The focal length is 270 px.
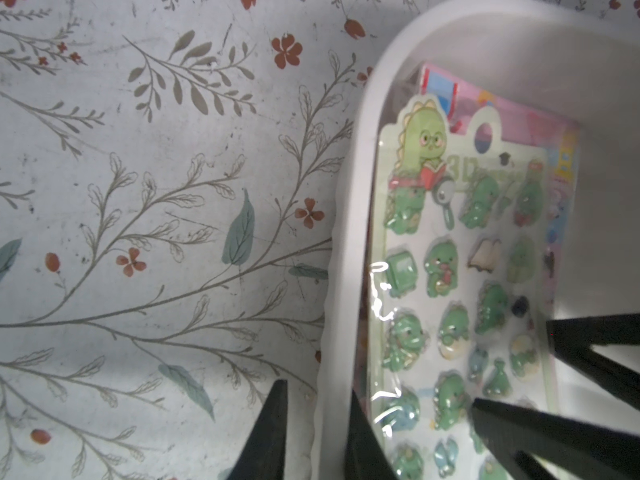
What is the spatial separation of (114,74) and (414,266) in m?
0.16

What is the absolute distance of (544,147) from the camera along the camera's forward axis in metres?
0.12

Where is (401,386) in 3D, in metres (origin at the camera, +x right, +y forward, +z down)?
(0.030, 0.101, 0.050)

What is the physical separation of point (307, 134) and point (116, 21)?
10.3 cm

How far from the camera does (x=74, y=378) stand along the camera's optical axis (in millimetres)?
117

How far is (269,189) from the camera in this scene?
135 mm

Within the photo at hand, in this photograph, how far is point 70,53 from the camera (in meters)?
0.12

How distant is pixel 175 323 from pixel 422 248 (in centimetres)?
11.4

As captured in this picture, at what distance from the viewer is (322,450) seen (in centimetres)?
7.1

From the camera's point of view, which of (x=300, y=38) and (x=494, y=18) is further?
(x=300, y=38)

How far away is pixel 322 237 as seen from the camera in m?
0.14

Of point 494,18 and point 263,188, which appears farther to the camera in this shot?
point 263,188

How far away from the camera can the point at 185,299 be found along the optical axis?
0.13 m

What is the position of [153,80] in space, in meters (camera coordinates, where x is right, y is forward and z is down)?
(-0.080, 0.127, -0.072)

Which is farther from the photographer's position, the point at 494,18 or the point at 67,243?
the point at 67,243

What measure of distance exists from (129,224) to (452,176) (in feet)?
0.46

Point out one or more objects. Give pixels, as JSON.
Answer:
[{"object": "storage box", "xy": [344, 232]}]

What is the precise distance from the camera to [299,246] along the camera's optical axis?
0.450 ft
